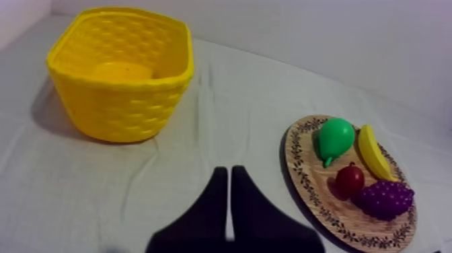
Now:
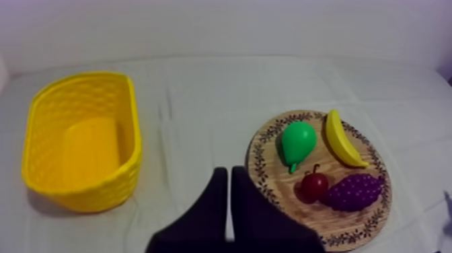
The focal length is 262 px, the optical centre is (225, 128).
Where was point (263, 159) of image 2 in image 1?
[299, 145]
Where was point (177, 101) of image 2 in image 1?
[218, 77]
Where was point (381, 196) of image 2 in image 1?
[407, 212]
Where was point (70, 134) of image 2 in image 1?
[101, 69]
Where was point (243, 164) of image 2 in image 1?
[278, 145]
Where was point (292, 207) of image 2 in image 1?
[325, 197]
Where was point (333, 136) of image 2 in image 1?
[367, 145]
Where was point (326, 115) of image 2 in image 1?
[359, 129]
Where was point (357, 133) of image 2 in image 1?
[386, 153]
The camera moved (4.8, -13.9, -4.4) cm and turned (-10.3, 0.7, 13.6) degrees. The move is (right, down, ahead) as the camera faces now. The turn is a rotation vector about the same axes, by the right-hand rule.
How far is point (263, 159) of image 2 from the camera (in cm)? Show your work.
Match in image 1: (299, 145)
Lens distortion: small
With the camera's turn undone = (299, 145) rotated by (10.3, -0.7, -13.6) degrees = (293, 80)
Shift in y = 80 - 159 = -79 px
Pixels from centre = 80 - 128 = -48 px
Depth = (focal length × move down - pixels from centre × move ahead) / shift = (262 × (-13.9) - (-48) × (-4.4)) / (-79) = (-3641.8 - 211.2) / (-79) = -3853 / (-79) = 48.8 cm
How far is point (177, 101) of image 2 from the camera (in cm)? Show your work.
Match in image 1: (218, 77)
Lens distortion: small
With the camera's turn undone = (218, 77) rotated by (10.3, -0.7, -13.6) degrees = (196, 30)
Shift in y = 30 - 101 = -71 px
Pixels from centre = 30 - 128 = -98 px
Depth = (focal length × move down - pixels from centre × move ahead) / shift = (262 × (-13.9) - (-98) × (-4.4)) / (-71) = (-3641.8 - 431.2) / (-71) = -4073 / (-71) = 57.4 cm
